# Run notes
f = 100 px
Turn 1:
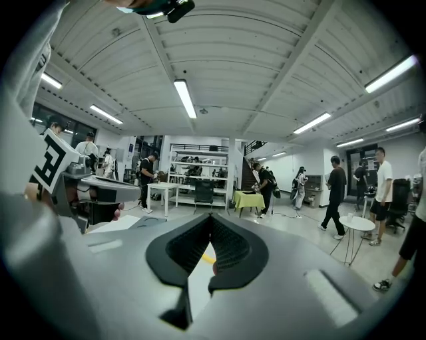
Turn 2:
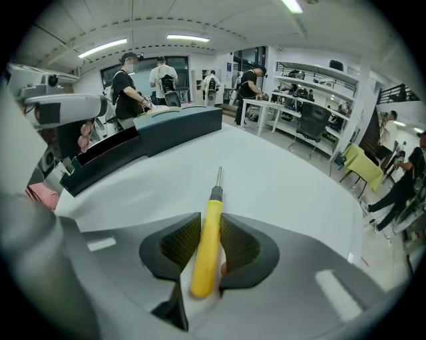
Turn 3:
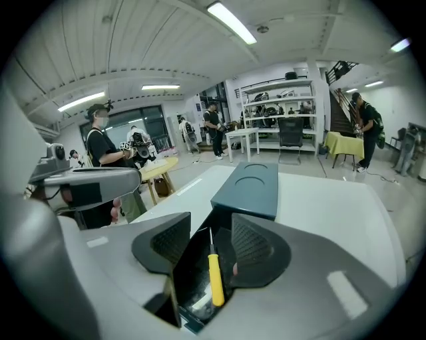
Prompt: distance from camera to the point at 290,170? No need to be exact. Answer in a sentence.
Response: The distance between the lens and the point at 290,170 is 6 feet.

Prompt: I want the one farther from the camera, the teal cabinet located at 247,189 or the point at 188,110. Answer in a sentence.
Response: From the camera's viewpoint, the farther of the teal cabinet located at 247,189 and the point at 188,110 is the point at 188,110.

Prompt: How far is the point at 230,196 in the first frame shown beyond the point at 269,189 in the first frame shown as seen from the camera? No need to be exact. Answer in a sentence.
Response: From the viewpoint, the point at 230,196 in the first frame shown is farther than the point at 269,189 in the first frame shown by approximately 3 feet.

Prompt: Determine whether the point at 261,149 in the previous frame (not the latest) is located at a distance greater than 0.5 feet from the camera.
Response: yes

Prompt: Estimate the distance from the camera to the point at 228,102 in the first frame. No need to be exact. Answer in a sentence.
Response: Seen from the camera, the point at 228,102 in the first frame lies at a depth of 7 feet.

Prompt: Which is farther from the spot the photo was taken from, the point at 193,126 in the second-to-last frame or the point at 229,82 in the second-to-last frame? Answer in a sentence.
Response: Of the point at 193,126 in the second-to-last frame and the point at 229,82 in the second-to-last frame, the more remote from the camera is the point at 229,82 in the second-to-last frame.

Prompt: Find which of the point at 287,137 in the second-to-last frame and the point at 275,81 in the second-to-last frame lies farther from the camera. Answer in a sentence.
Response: As for the point at 287,137 in the second-to-last frame and the point at 275,81 in the second-to-last frame, the farther away is the point at 275,81 in the second-to-last frame.

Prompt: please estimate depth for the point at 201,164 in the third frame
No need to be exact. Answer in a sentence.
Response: The distance from the camera to the point at 201,164 in the third frame is 10 feet.

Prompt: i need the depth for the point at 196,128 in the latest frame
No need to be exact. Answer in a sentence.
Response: The point at 196,128 in the latest frame appears at a camera distance of 17 feet.

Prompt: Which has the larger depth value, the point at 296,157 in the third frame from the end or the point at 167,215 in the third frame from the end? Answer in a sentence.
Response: From the camera's viewpoint, the farther of the point at 296,157 in the third frame from the end and the point at 167,215 in the third frame from the end is the point at 296,157 in the third frame from the end.

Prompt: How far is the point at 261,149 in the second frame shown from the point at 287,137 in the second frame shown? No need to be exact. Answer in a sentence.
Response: Measured point to point, the point at 261,149 in the second frame shown and the point at 287,137 in the second frame shown are 9 feet apart.

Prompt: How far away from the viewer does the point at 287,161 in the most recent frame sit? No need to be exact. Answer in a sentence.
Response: The camera sees the point at 287,161 in the most recent frame at a depth of 7 feet.

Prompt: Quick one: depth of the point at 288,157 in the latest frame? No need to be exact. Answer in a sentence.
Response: The camera is separated from the point at 288,157 in the latest frame by 7 feet.

